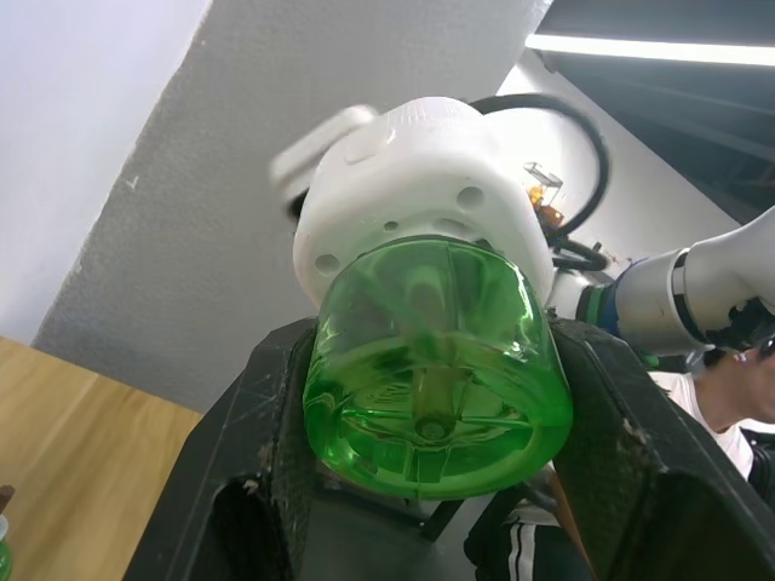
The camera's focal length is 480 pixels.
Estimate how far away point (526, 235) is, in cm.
10.2
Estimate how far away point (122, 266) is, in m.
0.578
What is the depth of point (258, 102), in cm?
57.1
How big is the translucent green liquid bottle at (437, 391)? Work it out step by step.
True span ≈ 4.6 cm
Opposite edges: (437, 239), (437, 498)
Span in the image = 498 - 239 = 259 px
